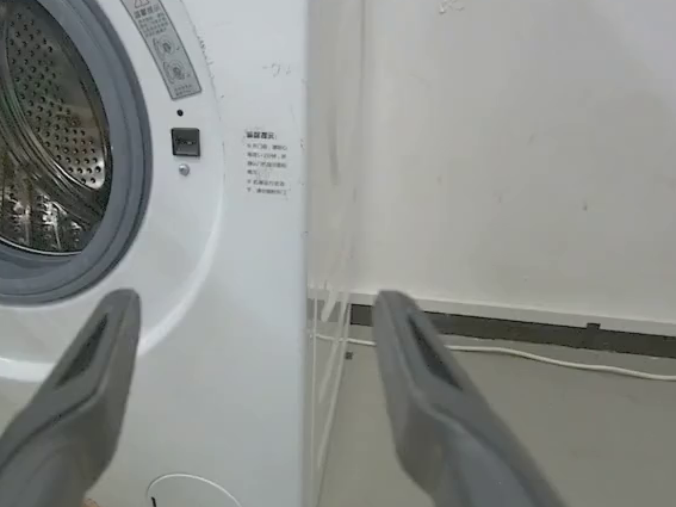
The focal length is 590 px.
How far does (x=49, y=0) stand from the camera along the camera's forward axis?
401 millimetres

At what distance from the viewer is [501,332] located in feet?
3.475

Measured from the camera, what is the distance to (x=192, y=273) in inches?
18.94

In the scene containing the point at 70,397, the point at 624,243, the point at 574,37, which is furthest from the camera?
the point at 624,243

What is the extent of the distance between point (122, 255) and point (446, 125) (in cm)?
58.8

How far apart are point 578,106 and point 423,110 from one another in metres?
0.212

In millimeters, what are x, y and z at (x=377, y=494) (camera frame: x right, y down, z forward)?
(48, 307, 754)

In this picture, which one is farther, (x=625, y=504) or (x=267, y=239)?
(x=625, y=504)

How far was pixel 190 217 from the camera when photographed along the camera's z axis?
46.4cm

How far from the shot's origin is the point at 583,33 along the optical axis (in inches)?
33.77

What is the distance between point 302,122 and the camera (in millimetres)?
404

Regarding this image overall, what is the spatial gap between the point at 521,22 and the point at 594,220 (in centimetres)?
31.7

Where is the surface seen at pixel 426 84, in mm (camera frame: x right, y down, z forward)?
(125, -250, 904)

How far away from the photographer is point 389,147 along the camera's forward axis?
3.117 ft

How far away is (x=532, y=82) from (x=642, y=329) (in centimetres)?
44.3

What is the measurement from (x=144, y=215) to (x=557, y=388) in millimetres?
742

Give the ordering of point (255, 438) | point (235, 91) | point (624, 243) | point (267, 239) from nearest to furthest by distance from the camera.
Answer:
1. point (235, 91)
2. point (267, 239)
3. point (255, 438)
4. point (624, 243)

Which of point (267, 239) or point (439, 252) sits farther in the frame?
point (439, 252)

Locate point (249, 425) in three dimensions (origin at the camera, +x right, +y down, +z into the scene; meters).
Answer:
(-0.081, 0.157, 0.526)

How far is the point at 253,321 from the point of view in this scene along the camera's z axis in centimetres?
47.6

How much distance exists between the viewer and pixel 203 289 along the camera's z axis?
1.541 feet

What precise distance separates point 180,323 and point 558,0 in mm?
682

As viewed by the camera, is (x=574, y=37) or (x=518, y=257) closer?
(x=574, y=37)
